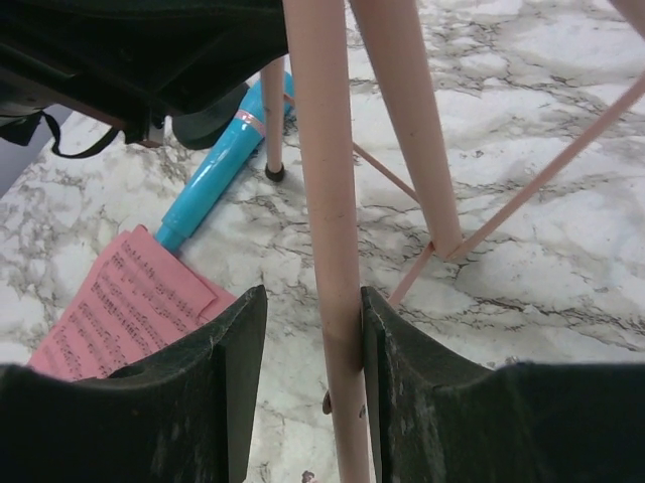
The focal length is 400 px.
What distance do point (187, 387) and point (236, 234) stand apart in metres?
0.33

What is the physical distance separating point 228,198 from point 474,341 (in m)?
0.28

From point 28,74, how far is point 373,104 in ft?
1.00

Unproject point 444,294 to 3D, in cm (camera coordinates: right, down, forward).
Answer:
(8.6, 3.6, 28.3)

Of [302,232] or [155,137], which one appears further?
[302,232]

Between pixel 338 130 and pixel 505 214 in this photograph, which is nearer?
pixel 338 130

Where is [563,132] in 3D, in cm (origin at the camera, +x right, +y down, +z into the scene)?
(18.4, -8.7, 30.2)

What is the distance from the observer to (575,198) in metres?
0.28

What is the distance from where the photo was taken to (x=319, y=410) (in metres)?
0.28

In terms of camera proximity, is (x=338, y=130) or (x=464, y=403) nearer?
(x=464, y=403)

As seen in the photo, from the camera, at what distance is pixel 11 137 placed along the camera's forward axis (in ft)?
0.75

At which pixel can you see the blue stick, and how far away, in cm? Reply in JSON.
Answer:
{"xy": [227, 161], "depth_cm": 40.0}

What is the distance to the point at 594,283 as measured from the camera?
25.0 cm

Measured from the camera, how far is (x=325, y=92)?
0.291 feet

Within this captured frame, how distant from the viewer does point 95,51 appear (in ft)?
0.48

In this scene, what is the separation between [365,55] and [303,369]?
33.4cm

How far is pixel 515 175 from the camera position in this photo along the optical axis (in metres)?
0.30

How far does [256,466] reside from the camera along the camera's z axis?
11.07 inches
